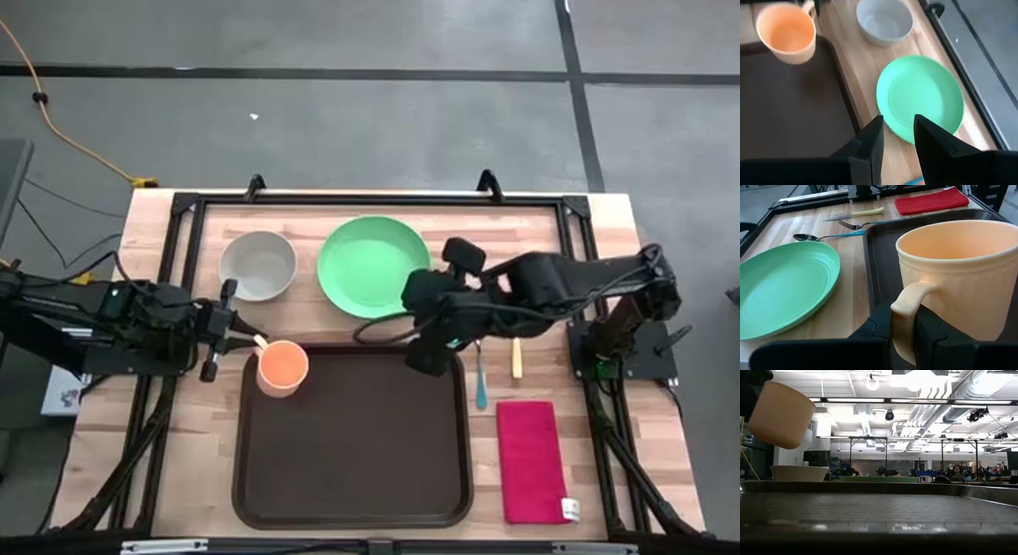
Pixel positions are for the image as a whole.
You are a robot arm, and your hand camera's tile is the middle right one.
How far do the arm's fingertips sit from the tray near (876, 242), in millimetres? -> 361
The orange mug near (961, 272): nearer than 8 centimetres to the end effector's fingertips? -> yes
